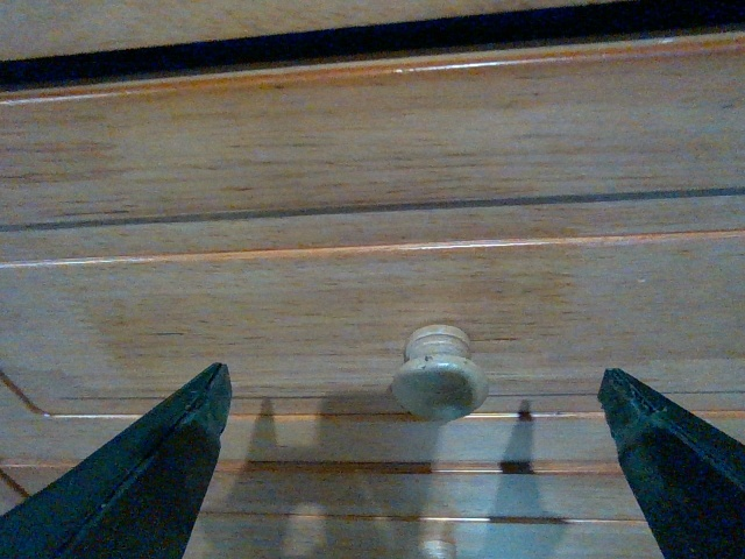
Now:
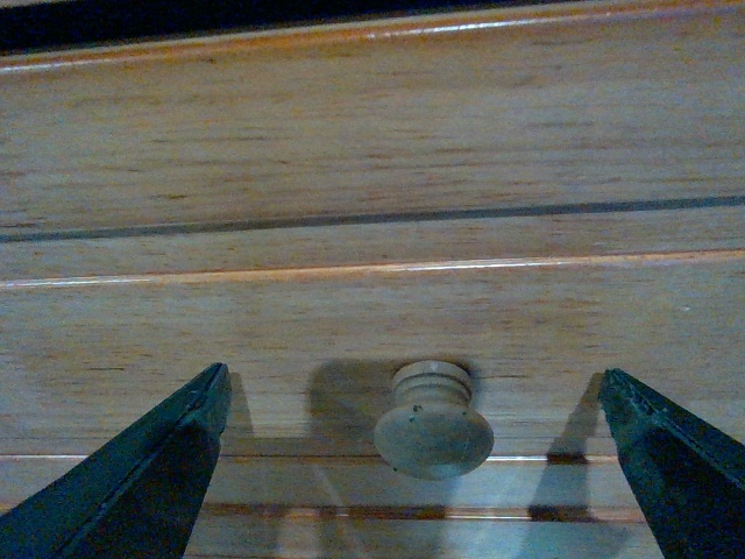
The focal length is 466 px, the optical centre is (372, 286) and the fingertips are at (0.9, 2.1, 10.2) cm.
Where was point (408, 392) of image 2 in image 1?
[420, 348]
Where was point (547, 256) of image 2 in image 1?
[530, 238]
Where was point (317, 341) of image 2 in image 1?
[346, 308]
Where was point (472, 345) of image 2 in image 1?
[471, 311]
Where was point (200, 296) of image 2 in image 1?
[253, 270]
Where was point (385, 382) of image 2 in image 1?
[401, 344]
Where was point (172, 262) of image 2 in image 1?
[232, 242]
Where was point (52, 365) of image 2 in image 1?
[123, 330]
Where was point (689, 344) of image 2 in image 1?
[646, 310]
